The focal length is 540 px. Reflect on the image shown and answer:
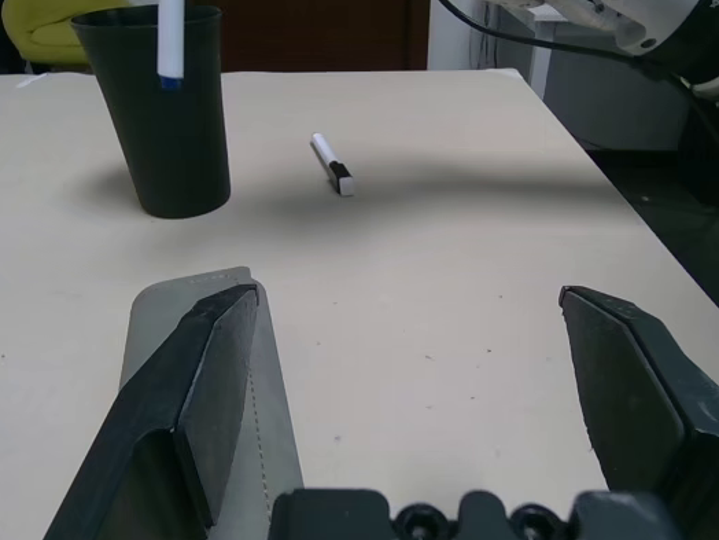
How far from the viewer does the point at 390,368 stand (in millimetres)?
231

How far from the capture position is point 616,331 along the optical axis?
0.325 ft

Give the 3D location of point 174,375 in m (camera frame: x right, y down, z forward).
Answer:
(-0.029, 0.017, 0.087)

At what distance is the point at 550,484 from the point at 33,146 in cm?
47.8

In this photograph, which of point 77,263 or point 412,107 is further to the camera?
point 412,107

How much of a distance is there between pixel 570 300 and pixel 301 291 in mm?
177

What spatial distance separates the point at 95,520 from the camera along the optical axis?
0.210 ft

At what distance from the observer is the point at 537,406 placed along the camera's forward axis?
0.693 feet

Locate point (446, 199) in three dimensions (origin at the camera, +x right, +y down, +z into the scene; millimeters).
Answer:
(59, -48, 366)

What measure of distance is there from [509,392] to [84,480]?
0.178 metres

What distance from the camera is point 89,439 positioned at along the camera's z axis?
0.668 feet

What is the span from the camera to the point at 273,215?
35.1 centimetres

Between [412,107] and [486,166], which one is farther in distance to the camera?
[412,107]

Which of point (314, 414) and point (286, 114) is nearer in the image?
point (314, 414)

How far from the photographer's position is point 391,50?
1390 mm

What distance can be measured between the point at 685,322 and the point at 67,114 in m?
0.554

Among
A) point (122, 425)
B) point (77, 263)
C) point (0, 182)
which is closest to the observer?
point (122, 425)

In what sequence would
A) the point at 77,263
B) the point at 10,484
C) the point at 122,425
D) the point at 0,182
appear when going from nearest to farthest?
1. the point at 122,425
2. the point at 10,484
3. the point at 77,263
4. the point at 0,182

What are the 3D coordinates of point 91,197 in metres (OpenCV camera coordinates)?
(-0.186, -0.051, 0.379)

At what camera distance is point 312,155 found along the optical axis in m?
0.435

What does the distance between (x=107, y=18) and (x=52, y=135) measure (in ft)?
0.655

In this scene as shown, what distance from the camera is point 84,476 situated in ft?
0.229

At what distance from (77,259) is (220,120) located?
11.9cm
